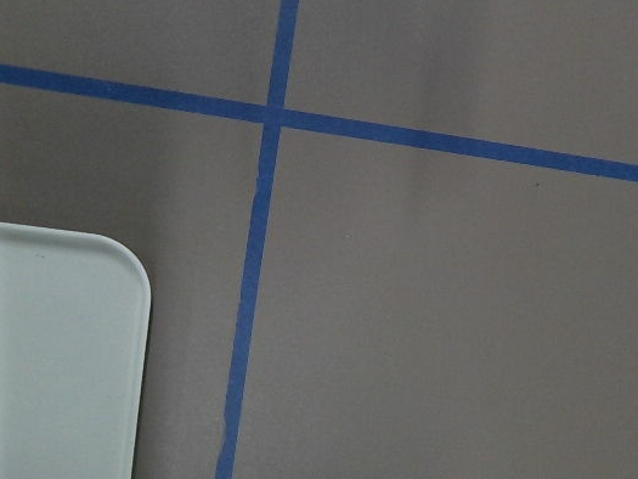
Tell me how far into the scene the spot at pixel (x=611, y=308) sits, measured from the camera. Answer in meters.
about 0.357 metres
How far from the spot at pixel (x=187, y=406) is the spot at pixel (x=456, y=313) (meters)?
about 0.173 metres
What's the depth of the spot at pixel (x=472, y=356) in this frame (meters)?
about 0.351 metres
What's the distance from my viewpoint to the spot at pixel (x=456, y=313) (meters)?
about 0.347 metres
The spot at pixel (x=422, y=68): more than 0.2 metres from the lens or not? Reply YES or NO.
YES
